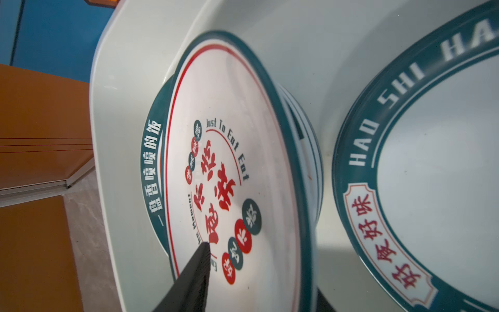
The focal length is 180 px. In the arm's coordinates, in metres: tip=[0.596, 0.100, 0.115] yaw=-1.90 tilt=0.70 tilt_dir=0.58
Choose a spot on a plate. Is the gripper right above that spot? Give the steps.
Plate: at (416, 169)
Going straight down, the gripper lands at: (248, 245)
Offset right in the picture ~ 0.084 m
Offset up in the picture ~ 0.038 m
Picture right, in the arm's axes = (cos(yaw), sin(yaw)) = (cos(-1.90), sin(-1.90)) = (-0.323, -0.946)
Picture up, in the arm's axes = (-sin(yaw), cos(yaw)) = (0.946, -0.323)
Move = offset right * picture right + offset up * picture up = 0.084 * (-0.323, -0.946) + 0.038 * (0.946, -0.323) = (0.009, -0.092) m
Goal = tip + move = (0.596, 0.100) + (0.009, -0.092) = (0.605, 0.008) m
Length of the move = sqrt(0.009**2 + (-0.092)**2) = 0.092 m
Lined up (within 0.02 m)? 0.092 >= 0.02, so no
